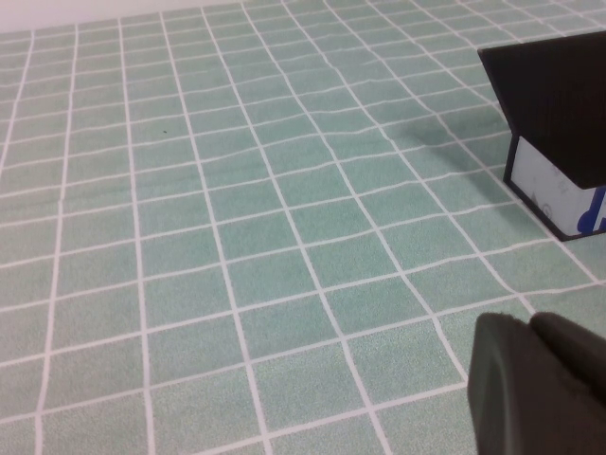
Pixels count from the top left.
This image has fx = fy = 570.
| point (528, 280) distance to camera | 319 mm |
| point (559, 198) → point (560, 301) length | 71 mm |
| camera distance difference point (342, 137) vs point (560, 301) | 148 mm |
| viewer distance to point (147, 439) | 257 mm |
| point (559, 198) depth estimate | 343 mm |
